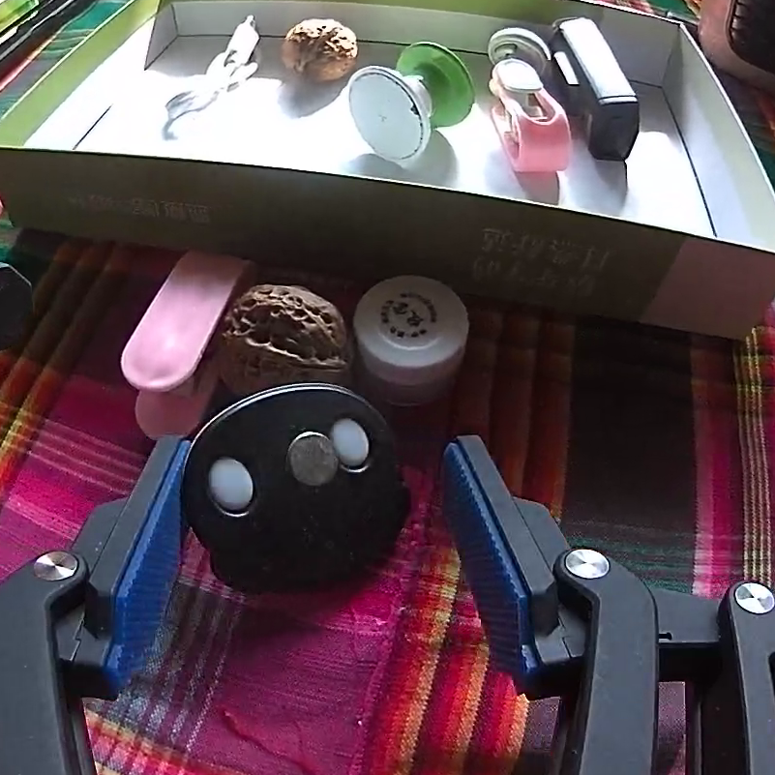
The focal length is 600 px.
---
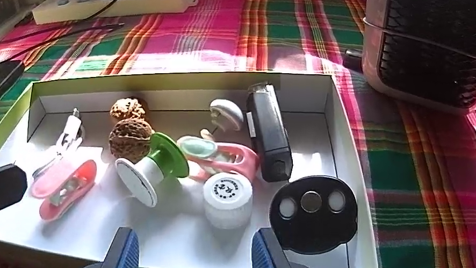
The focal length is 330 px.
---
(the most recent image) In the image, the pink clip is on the left.
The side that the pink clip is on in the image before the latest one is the right.
